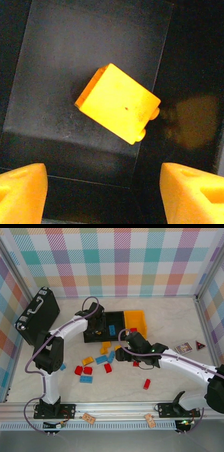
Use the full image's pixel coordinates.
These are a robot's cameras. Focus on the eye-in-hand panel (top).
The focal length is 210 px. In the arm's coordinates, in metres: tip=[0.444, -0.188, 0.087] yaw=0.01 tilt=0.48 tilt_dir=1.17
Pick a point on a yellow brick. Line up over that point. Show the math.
Yellow brick: pixel (118, 103)
Where the gripper would land: (85, 142)
Gap right in the picture ≈ 0.014 m
Gap up in the picture ≈ 0.029 m
Picture right, in the arm's axes = (cos(yaw), sin(yaw)) = (cos(0.01), sin(0.01)) = (1.000, 0.010)
Picture up, in the arm's axes = (-sin(yaw), cos(yaw)) = (-0.010, 1.000)
Move = gap right · picture right + gap up · picture up = 0.014 · (1.000, 0.010) + 0.029 · (-0.010, 1.000) = (0.014, 0.029) m
Target = tip + move = (0.444, -0.188) + (0.014, 0.029) = (0.458, -0.159) m
Length of the move = √(0.014² + 0.029²) = 0.032 m
Lined up before the move (within 0.02 m)? 0.032 ≥ 0.02, so no
